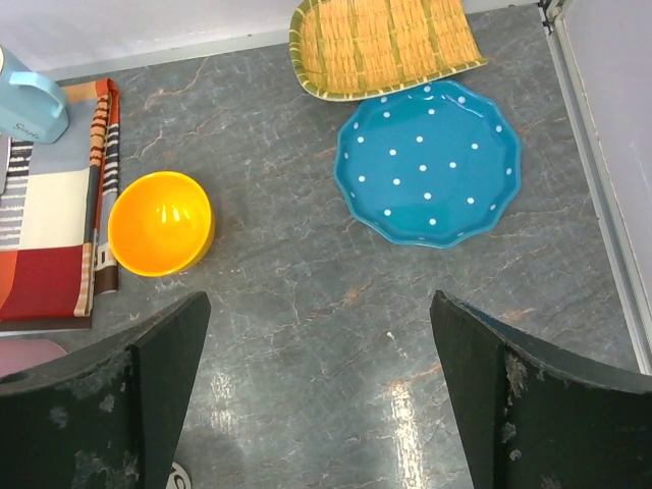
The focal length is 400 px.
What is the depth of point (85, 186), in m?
0.485
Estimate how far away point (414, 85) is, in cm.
42.8
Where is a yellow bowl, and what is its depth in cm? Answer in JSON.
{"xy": [161, 219], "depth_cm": 44.0}
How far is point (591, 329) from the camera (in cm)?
39.1
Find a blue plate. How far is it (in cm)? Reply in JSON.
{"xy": [429, 157], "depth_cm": 44.2}
